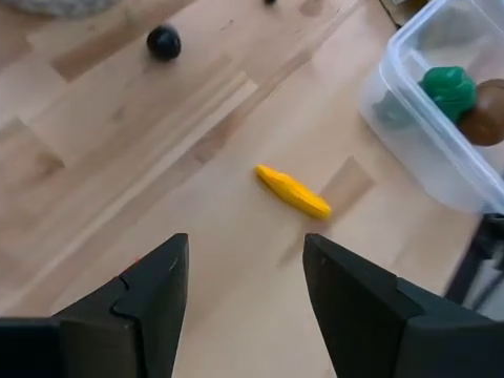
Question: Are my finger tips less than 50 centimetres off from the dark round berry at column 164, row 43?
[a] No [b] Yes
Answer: b

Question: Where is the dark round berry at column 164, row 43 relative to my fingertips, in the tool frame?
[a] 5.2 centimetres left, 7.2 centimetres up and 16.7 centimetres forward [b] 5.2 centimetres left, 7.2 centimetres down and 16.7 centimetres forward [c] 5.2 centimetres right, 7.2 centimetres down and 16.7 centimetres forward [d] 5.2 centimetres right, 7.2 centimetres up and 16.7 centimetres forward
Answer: a

